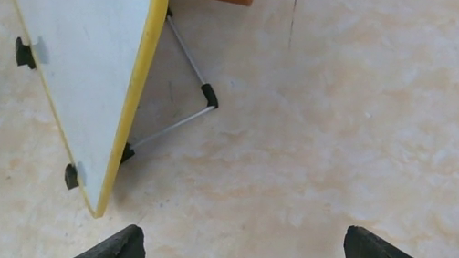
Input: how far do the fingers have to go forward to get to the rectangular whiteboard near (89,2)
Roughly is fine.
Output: About 0.15 m.
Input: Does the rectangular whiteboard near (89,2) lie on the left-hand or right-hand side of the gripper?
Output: I'd say left.
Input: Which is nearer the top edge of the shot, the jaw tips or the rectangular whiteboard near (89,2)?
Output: The rectangular whiteboard near (89,2) is nearer the top of the shot than the jaw tips.
